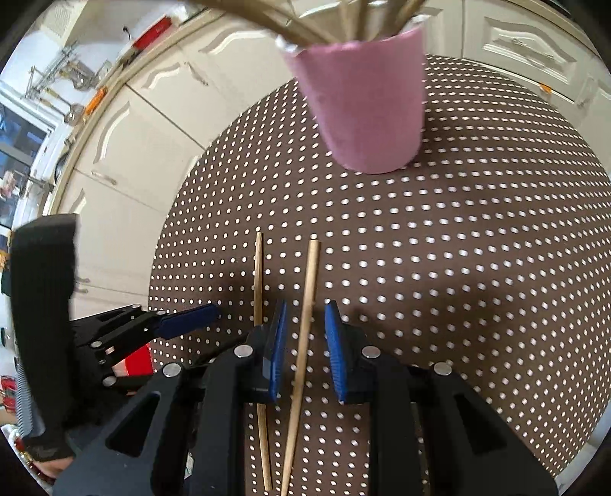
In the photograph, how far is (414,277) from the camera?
13.8 centimetres

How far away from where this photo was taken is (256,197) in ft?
0.64

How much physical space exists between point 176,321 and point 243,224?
95 millimetres

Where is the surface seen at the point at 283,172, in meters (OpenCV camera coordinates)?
(-0.017, -0.065, 0.191)

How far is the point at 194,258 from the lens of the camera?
0.666ft

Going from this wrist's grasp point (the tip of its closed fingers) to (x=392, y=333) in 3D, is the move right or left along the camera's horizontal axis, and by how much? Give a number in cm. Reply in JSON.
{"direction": "right", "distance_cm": 5.4}

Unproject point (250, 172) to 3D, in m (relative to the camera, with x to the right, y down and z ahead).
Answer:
(-0.049, -0.070, 0.205)

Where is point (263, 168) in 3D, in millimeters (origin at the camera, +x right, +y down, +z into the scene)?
(-36, -73, 201)

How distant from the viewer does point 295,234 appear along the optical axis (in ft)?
0.57

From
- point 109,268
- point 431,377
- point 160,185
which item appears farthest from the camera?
point 160,185

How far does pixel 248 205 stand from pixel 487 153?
0.682 feet

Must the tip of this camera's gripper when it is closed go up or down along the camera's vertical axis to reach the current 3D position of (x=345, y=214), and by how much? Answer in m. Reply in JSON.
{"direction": "up", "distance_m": 0.061}

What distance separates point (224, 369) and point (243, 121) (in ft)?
0.83

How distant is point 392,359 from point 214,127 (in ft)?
3.69

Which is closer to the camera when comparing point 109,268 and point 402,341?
point 402,341

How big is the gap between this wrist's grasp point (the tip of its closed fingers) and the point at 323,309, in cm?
2.6

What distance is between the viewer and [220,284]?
18.6 centimetres

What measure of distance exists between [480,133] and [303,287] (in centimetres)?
19.6

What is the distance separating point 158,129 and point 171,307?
1.02 meters

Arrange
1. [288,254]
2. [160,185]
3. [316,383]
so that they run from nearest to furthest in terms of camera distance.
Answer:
1. [316,383]
2. [288,254]
3. [160,185]

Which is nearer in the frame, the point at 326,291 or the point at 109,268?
the point at 326,291

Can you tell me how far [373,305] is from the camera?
0.14 metres

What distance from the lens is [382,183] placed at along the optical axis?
0.16 meters

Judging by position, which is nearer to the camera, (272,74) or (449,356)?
(449,356)

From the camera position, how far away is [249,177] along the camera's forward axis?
0.667 feet

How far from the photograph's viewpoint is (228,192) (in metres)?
0.21

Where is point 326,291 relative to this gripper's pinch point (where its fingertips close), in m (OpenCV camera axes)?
(0.014, -0.008, 0.025)
